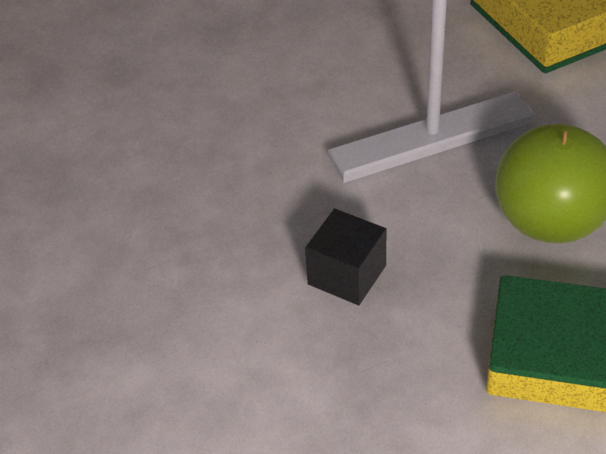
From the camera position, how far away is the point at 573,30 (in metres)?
0.858

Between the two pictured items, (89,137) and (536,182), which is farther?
(89,137)

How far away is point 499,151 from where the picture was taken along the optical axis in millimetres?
822

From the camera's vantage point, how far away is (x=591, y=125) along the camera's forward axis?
0.836 m

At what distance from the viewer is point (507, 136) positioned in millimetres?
833

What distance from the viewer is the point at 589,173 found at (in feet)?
2.316

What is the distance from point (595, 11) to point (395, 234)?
263 mm

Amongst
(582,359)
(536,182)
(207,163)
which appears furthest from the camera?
(207,163)

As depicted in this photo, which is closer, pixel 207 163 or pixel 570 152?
pixel 570 152

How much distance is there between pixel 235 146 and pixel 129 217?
0.340 feet

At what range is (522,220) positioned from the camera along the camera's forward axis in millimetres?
727

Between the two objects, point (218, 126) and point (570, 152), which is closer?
point (570, 152)

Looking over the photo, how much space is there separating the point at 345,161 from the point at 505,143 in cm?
12.6

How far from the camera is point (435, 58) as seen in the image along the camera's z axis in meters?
0.767

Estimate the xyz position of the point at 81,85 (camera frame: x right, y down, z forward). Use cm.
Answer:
(-18.4, -11.8, 89.9)

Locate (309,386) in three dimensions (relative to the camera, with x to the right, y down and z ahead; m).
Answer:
(0.004, 0.101, 0.689)

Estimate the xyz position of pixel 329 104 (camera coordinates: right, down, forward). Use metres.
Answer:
(0.021, -0.098, 0.867)

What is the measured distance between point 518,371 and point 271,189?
9.71 inches

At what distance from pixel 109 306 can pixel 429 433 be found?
0.772 feet

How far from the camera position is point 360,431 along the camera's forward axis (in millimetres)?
665

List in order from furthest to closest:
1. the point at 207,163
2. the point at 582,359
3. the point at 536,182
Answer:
the point at 207,163
the point at 536,182
the point at 582,359

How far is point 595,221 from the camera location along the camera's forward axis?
2.361 ft

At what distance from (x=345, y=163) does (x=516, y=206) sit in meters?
0.142
